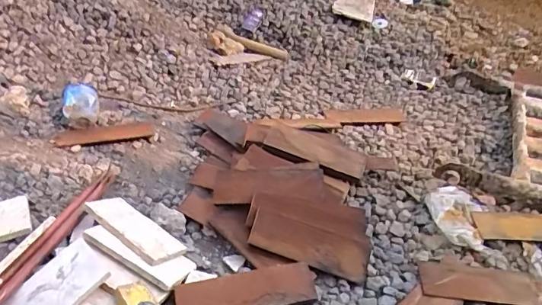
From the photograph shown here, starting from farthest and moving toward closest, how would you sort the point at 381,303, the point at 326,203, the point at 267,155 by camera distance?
the point at 267,155 → the point at 326,203 → the point at 381,303

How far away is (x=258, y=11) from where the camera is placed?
1984 mm

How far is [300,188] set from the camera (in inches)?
39.00

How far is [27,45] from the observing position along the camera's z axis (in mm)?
1469

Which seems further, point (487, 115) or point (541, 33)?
point (541, 33)

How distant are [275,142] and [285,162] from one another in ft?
0.231

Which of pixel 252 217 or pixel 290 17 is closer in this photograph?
pixel 252 217

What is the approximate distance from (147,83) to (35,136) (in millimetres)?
394

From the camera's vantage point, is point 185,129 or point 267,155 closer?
point 267,155

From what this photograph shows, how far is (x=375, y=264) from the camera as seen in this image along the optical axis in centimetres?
93.8

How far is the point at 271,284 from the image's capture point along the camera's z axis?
2.761 feet

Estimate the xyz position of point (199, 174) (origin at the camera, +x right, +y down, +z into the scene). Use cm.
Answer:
(-17.4, 5.5, 110.5)

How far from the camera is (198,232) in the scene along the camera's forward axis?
3.213ft

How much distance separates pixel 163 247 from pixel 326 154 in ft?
1.397

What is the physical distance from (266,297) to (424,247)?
384 mm

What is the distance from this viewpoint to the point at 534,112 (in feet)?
4.439

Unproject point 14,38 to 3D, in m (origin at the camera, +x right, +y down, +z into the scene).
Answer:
(-0.829, -0.367, 1.461)

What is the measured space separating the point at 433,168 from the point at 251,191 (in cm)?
50.8

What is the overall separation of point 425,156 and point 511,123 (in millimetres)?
333

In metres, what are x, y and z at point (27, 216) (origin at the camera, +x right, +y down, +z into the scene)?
(-0.505, 0.132, 0.936)

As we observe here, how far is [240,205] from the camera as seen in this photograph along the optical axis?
3.203 feet

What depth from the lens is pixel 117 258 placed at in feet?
2.731

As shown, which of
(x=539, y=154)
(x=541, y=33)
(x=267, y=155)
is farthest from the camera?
(x=541, y=33)
